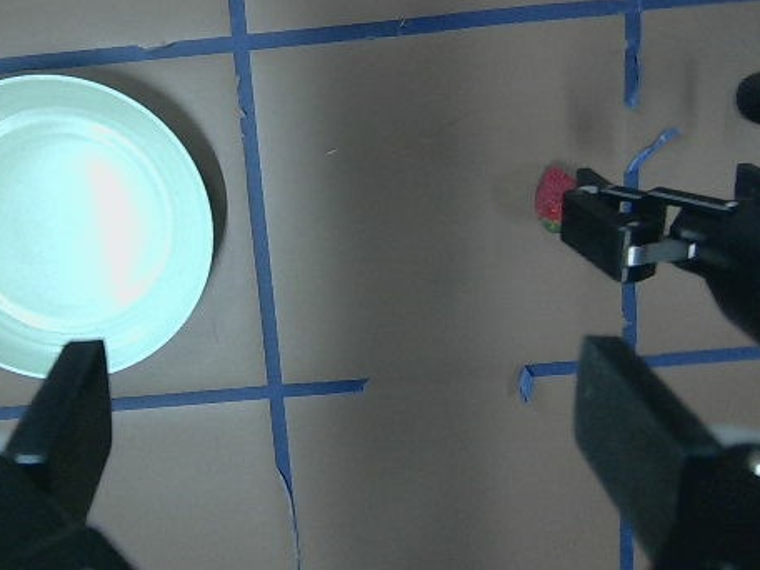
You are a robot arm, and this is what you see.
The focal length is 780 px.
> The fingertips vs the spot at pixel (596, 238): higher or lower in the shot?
lower
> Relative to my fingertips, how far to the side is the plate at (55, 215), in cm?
left: 16.6 centimetres
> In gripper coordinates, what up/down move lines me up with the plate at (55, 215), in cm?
down: 6.0 centimetres
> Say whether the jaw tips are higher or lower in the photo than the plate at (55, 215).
lower
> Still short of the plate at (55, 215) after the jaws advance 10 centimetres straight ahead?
yes
